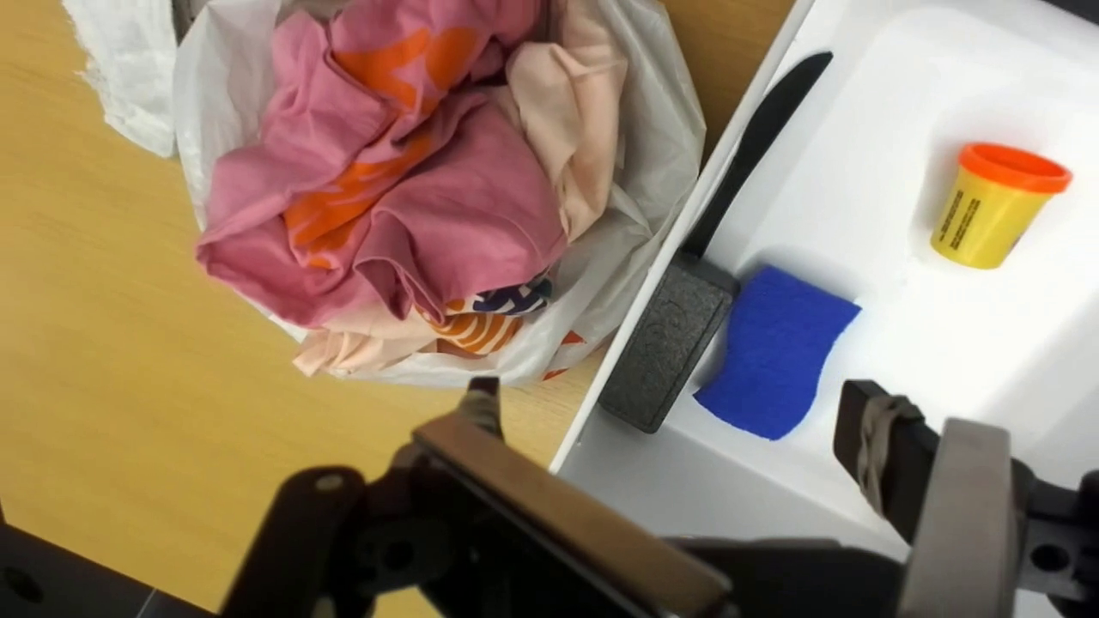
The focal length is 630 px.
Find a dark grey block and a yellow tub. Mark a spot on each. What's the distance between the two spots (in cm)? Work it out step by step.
Dark grey block: at (670, 343), depth: about 42.4 cm
Yellow tub: at (983, 218), depth: about 33.7 cm
Offset in the image plane: about 16.7 cm
Depth offset = 42.4 - 33.7 = 8.7 cm
Distance = sqrt(offset in the image plane^2 + depth offset^2) = sqrt(16.7^2 + 8.7^2) = 18.8 cm
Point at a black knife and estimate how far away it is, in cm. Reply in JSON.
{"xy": [760, 142], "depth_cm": 39.0}
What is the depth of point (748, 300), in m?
0.409
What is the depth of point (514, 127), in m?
0.341
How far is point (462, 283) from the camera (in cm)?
32.0
